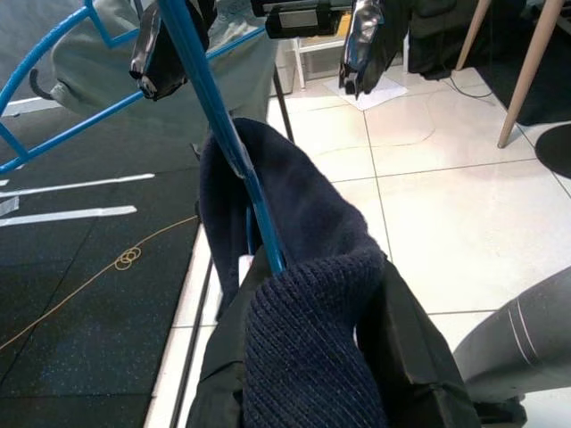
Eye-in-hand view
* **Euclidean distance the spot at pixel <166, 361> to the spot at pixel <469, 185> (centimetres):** 102.7
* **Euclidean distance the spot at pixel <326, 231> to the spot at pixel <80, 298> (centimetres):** 116.1
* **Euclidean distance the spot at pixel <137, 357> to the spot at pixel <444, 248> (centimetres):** 86.2
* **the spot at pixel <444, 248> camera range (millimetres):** 1011
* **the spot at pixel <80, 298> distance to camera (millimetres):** 1047
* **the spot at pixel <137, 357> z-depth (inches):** 34.9
